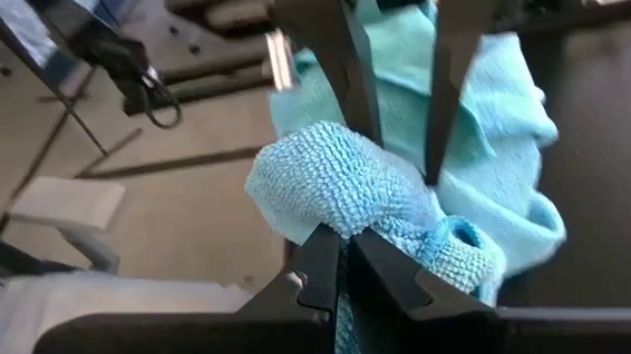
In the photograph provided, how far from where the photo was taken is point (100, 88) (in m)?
2.18

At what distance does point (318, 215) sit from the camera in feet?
0.33

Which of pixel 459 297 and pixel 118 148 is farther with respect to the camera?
pixel 118 148

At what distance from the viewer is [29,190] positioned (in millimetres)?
704

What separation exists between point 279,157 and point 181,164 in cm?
158.8

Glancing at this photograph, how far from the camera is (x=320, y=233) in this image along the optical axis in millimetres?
94

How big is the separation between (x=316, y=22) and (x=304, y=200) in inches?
2.57

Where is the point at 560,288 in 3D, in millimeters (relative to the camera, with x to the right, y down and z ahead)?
(195, 89, 287)

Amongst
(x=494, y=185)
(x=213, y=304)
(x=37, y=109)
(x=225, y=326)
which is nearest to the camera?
(x=225, y=326)

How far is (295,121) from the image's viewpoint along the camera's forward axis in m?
0.28

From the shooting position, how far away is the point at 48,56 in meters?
2.19

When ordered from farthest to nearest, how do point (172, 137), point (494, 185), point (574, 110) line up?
point (172, 137), point (574, 110), point (494, 185)

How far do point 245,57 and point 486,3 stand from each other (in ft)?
1.59

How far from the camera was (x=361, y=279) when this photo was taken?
83mm

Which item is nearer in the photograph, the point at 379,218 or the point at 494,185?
the point at 379,218

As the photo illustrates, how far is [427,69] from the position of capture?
23.4 centimetres

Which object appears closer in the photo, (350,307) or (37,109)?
(350,307)

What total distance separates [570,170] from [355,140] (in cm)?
32.9

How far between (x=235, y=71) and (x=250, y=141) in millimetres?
1051

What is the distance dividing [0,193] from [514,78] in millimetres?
2263

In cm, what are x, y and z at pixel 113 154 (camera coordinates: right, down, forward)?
(-98.1, -11.1, 174.6)

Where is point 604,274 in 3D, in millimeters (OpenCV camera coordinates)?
(231, 78, 287)

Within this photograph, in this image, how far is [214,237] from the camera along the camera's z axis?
4.279 feet
